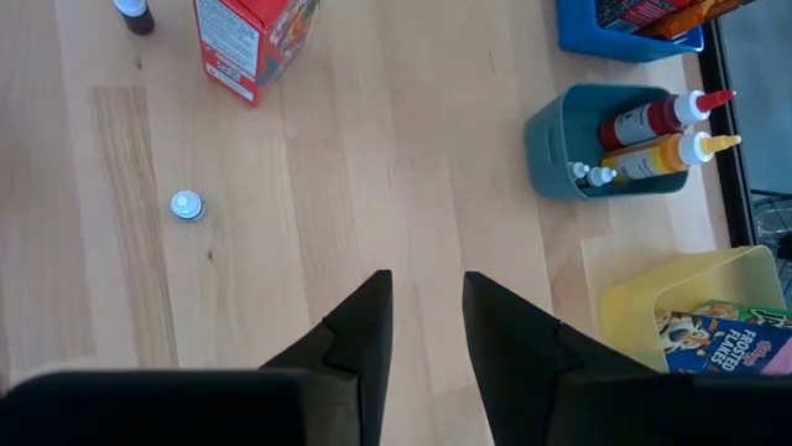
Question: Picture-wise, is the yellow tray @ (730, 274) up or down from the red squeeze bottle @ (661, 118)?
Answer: down

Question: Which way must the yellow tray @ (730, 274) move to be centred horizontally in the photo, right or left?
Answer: left

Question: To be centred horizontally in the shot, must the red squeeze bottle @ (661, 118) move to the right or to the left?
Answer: left

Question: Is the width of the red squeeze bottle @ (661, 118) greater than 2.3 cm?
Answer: yes

